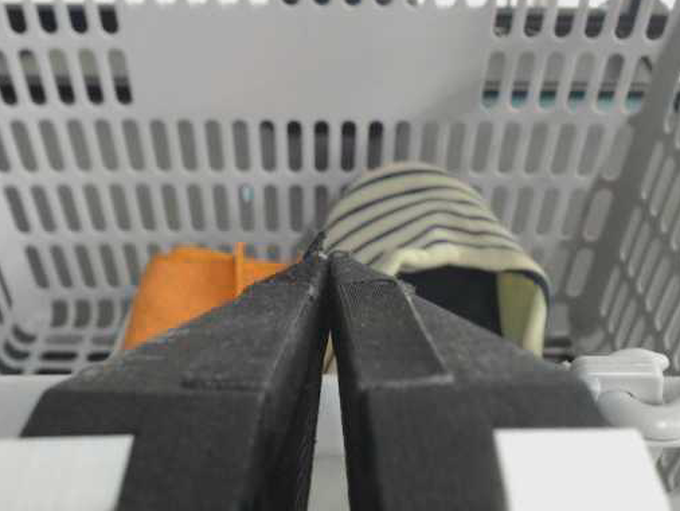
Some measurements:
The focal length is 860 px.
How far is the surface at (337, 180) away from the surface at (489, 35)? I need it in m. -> ~0.114 m
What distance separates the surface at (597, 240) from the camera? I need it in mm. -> ~514 mm
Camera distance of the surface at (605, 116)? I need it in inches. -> ~17.9 in
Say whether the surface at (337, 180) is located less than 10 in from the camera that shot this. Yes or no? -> no
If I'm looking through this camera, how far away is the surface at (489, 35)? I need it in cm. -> ~40.6 cm
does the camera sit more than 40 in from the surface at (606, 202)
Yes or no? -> no
